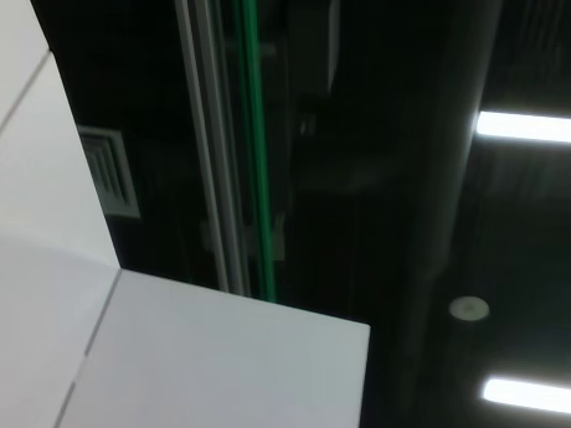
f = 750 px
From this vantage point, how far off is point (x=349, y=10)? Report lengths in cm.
Close to 256.9 cm.
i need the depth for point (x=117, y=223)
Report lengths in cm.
Maybe 319.5 cm.
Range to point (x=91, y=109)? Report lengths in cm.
Somewhere near 282.4 cm.
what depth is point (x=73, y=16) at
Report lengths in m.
That's 2.575 m.
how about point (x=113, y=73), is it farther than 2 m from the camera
yes
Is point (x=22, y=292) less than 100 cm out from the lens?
yes
